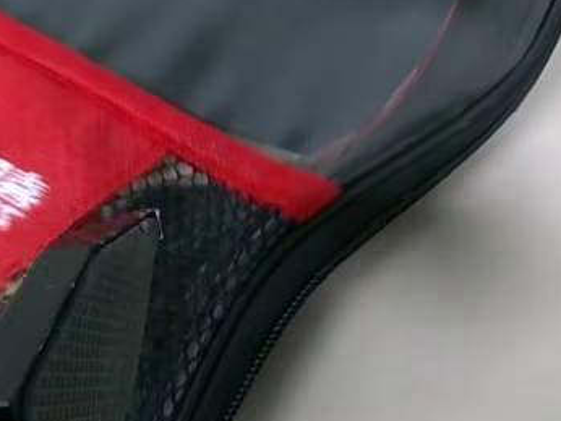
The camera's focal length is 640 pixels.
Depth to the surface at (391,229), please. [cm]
16.5
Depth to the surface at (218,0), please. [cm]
18.3
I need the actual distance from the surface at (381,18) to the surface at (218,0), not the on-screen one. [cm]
4.8
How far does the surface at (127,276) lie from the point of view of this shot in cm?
9.0
